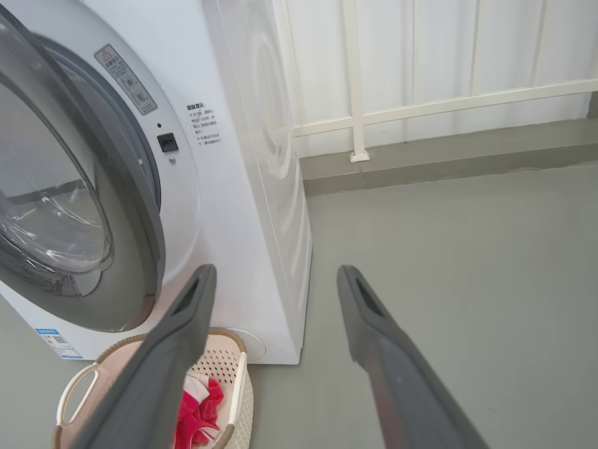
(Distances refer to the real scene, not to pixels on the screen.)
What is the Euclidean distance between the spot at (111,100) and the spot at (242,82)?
15.1 cm
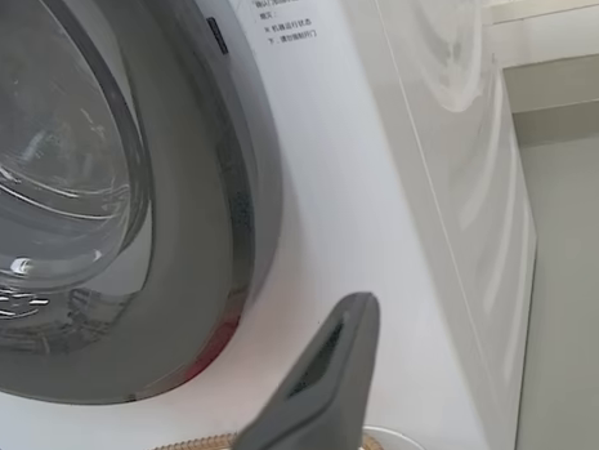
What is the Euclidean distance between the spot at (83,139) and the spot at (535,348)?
47.2 cm
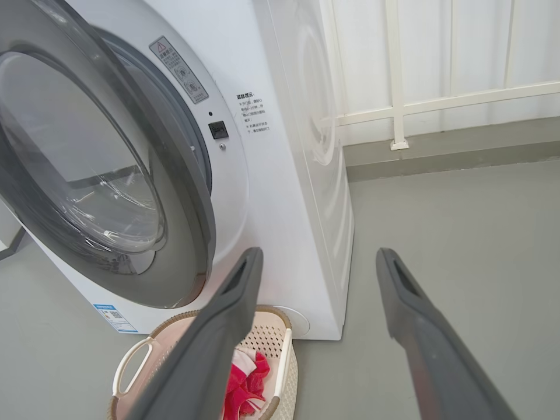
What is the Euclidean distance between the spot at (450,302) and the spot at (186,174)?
54.2 cm
